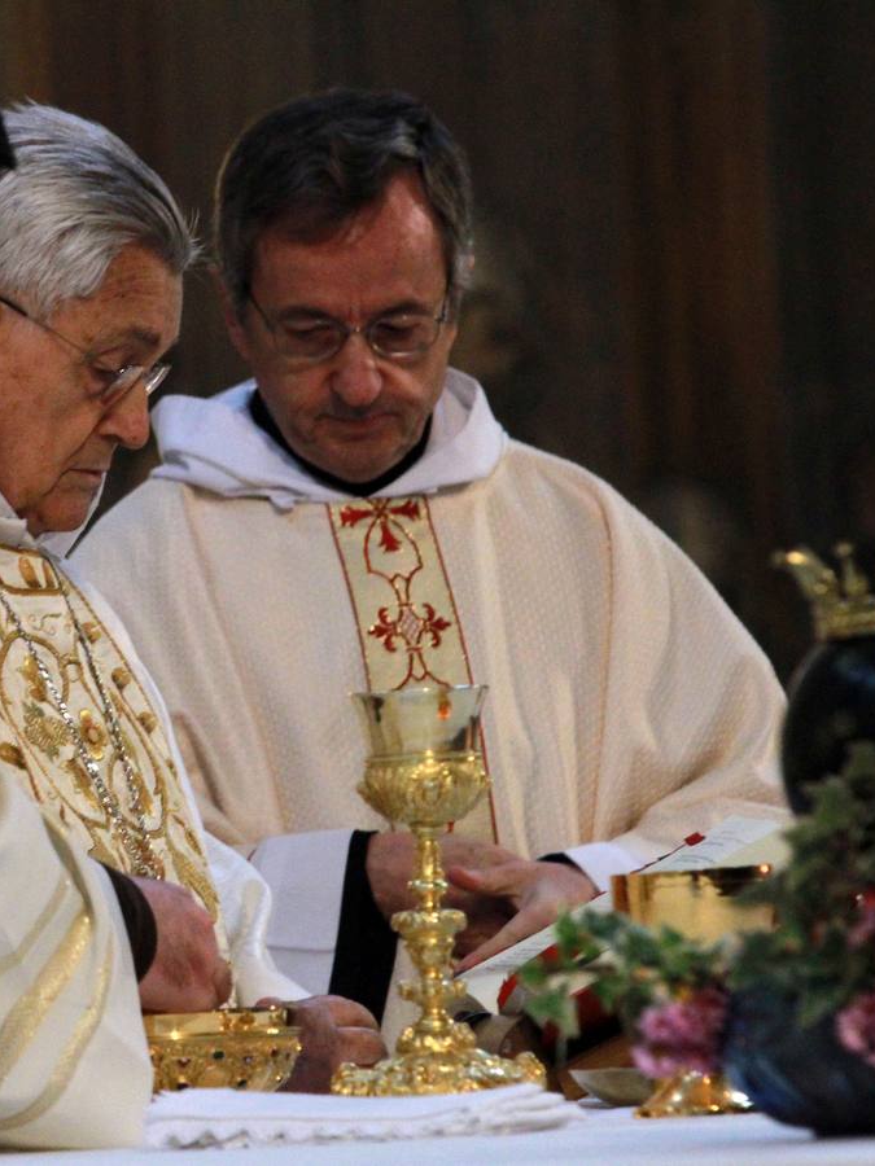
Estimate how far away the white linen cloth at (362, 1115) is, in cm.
485.5
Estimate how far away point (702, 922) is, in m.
5.707
